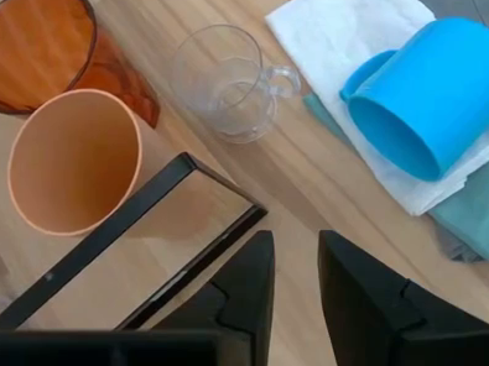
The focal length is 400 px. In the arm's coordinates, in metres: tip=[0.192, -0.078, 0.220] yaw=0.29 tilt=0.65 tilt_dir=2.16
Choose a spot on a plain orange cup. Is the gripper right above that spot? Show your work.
Plain orange cup: pixel (88, 151)
Where the gripper would land: (338, 269)
Error right in the picture: about -0.142 m
Error up in the picture: about 0.067 m
Picture right, in the arm's axes = (cos(yaw), sin(yaw)) = (cos(0.29), sin(0.29)) = (0.958, 0.286)
Picture up, in the arm's axes = (-sin(yaw), cos(yaw)) = (-0.286, 0.958)
Move = error right * picture right + error up * picture up = -0.142 * (0.958, 0.286) + 0.067 * (-0.286, 0.958) = (-0.155, 0.024) m
New position = tip + move = (0.192, -0.078) + (-0.155, 0.024) = (0.037, -0.054) m
Length of the move = sqrt((-0.155)^2 + 0.024^2) = 0.157 m
Lined up (within 0.02 m)? 0.157 >= 0.02, so no
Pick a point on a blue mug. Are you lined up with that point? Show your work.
Blue mug: pixel (427, 94)
Where the gripper would land: (338, 269)
Error right in the picture: about 0.063 m
Error up in the picture: about 0.103 m
Picture right, in the arm's axes = (cos(yaw), sin(yaw)) = (cos(0.29), sin(0.29)) = (0.958, 0.286)
Picture up, in the arm's axes = (-sin(yaw), cos(yaw)) = (-0.286, 0.958)
Move = error right * picture right + error up * picture up = 0.063 * (0.958, 0.286) + 0.103 * (-0.286, 0.958) = (0.031, 0.117) m
New position = tip + move = (0.192, -0.078) + (0.031, 0.117) = (0.223, 0.039) m
Length of the move = sqrt(0.031^2 + 0.117^2) = 0.121 m
Lined up (within 0.02 m)? 0.121 >= 0.02, so no
